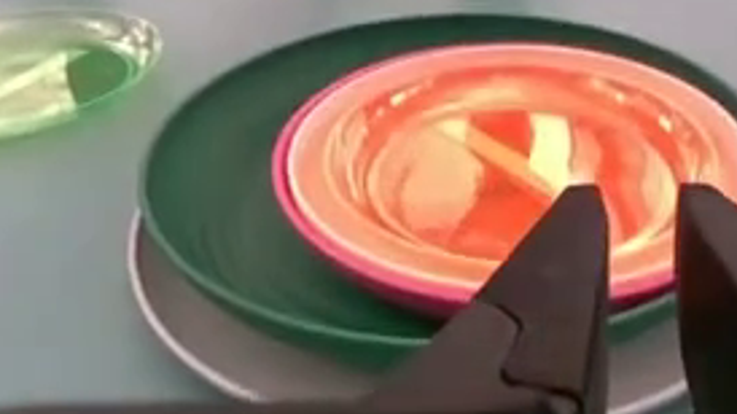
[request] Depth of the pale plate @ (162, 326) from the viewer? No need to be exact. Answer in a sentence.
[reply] It's 0.32 m away.
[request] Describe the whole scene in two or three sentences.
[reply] A stack of round dishes sits on a pale blue-grey surface, with a shiny orange dish and a pink-rimmed one on top of a dark green plate and a greyish plate. A shiny, translucent light green dish is partly visible at the upper left. The dark jaws of a gripper reach in from the lower right.
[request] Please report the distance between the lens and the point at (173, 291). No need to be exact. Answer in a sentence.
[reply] The depth is 0.34 m.
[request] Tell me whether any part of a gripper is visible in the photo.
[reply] Yes, its dark jaws are visible.
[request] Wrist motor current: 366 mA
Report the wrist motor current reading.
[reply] The wrist motor current is 366 mA.
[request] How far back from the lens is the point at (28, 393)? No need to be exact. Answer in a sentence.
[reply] The depth is 0.32 m.
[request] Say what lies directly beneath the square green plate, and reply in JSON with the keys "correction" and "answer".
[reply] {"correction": "The green plate is round, not square.", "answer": "A greyish plate with a pale rim"}
